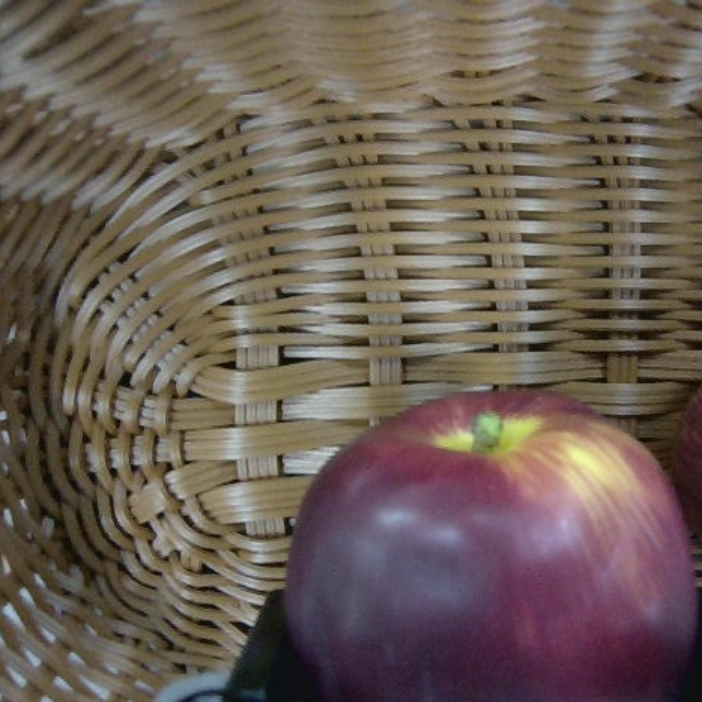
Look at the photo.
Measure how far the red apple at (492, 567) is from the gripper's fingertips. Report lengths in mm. 50 millimetres
